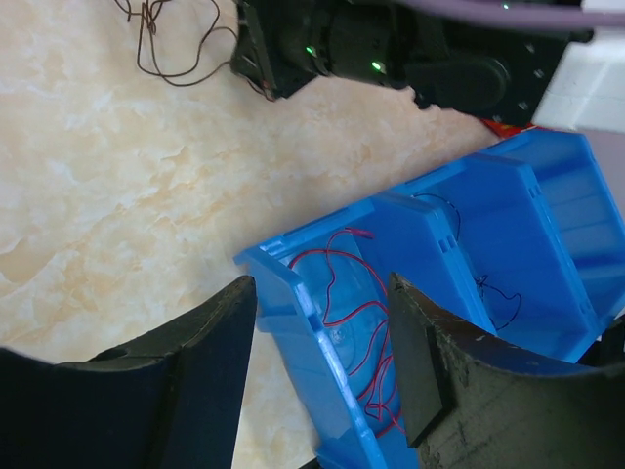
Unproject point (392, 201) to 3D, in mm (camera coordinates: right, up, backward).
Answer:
(70, 31, -359)

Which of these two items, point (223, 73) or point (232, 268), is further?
point (223, 73)

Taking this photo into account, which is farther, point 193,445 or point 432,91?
point 432,91

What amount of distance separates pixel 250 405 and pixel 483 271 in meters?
0.323

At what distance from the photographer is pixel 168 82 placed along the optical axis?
1.187 ft

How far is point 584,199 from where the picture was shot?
0.494 metres

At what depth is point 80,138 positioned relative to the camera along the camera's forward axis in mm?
317

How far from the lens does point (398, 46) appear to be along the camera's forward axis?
0.781 feet

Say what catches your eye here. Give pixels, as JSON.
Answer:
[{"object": "blue tray", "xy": [547, 195]}]

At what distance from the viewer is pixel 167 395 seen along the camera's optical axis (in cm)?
6.6

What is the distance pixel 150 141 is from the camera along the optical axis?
343 mm

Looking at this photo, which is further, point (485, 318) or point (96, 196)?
point (485, 318)

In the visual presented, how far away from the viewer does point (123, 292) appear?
30.9 cm

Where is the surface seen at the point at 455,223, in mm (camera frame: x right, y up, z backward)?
(177, 15, -489)

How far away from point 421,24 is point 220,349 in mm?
208

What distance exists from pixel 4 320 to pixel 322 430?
0.859 ft

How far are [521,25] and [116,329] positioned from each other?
1.110 ft

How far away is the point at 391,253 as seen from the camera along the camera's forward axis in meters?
0.379
